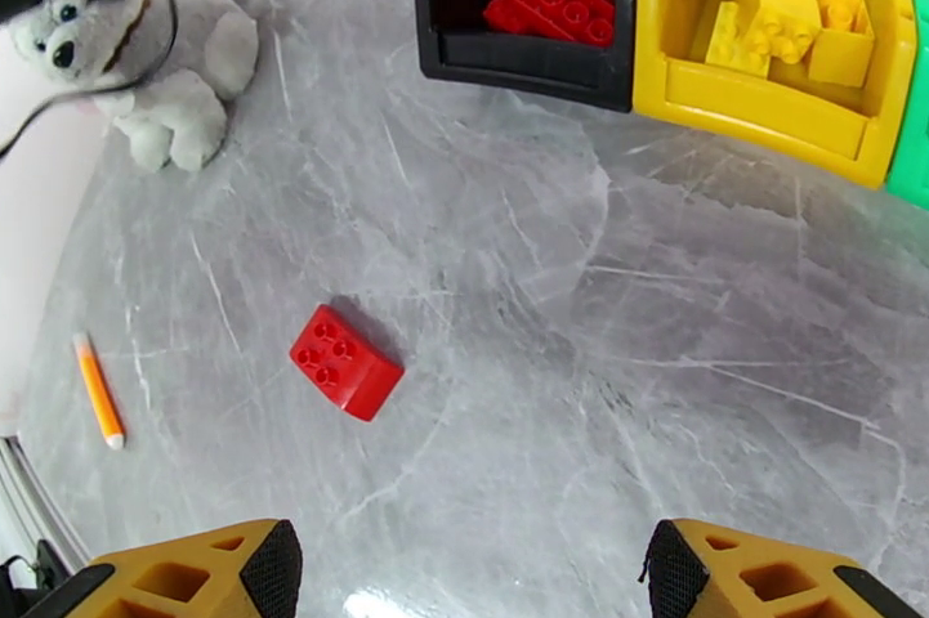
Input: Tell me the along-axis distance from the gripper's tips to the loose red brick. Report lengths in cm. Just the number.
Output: 15.6
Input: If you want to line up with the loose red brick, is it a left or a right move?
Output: left
